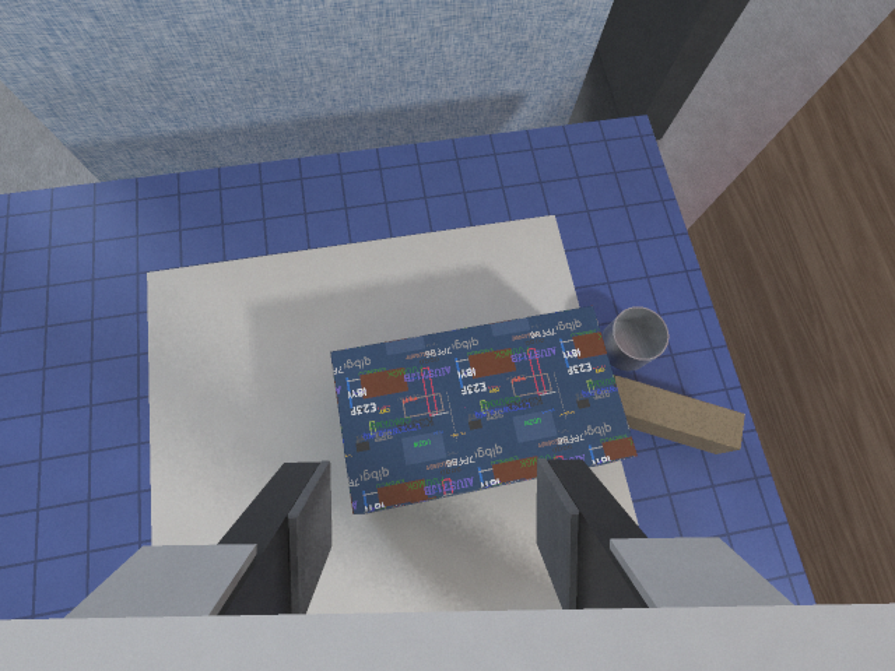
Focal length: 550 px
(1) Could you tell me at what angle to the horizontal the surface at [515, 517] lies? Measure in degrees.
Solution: 0°
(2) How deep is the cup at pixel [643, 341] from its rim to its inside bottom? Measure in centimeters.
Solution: 4 cm
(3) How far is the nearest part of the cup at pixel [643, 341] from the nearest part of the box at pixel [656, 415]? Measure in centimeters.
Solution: 2 cm
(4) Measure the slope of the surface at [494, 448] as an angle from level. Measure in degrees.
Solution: 0°
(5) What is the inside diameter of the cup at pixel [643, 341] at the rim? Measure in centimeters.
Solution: 5 cm
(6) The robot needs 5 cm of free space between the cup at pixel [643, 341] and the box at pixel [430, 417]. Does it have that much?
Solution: no
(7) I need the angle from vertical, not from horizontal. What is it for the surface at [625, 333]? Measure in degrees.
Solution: 90°
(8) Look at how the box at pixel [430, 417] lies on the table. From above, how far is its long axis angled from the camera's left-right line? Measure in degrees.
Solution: 11°
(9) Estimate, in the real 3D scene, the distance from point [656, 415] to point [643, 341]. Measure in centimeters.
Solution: 9 cm
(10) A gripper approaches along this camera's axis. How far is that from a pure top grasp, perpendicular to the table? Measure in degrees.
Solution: 18°
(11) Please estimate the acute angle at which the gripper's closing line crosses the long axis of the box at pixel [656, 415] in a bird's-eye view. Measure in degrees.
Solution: 18°
